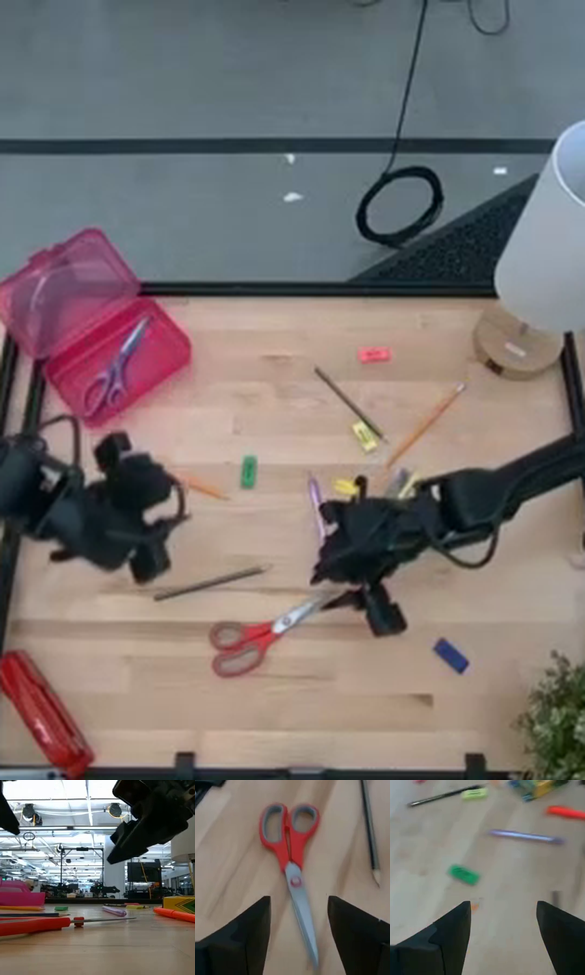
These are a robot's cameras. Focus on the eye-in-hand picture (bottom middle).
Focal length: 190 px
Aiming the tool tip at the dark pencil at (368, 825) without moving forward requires 9.0 cm to the right and 2.8 cm up.
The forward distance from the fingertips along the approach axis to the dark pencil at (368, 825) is 12.4 cm.
